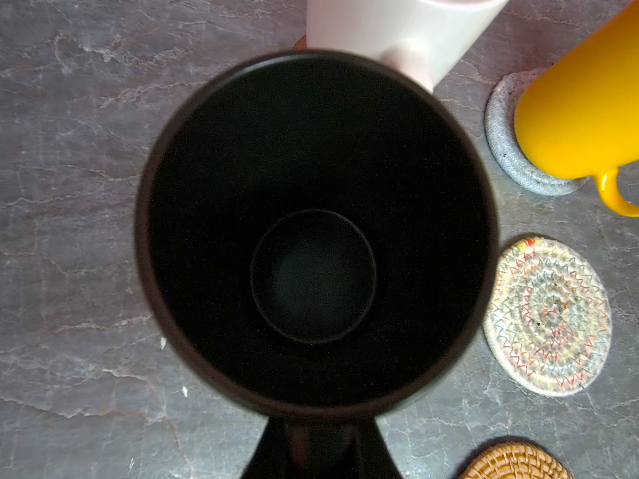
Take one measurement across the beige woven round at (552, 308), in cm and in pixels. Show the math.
Physical span ≈ 10.5 cm
Edges: (532, 390), (568, 247)
Span in pixels = sqrt((568 - 532)^2 + (390 - 247)^2) = 147 px
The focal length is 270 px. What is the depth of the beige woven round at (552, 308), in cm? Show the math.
Distance from the camera = focal length * physical span / span in pixels = 270 * 10.5 / 147 = 19.3 cm
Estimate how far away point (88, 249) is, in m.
0.160
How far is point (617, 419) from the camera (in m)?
0.198
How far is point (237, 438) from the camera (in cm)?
15.7
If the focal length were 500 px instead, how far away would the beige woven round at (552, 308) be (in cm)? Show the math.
Distance from the camera = focal length * physical span / span in pixels = 500 * 10.5 / 147 = 35.7 cm
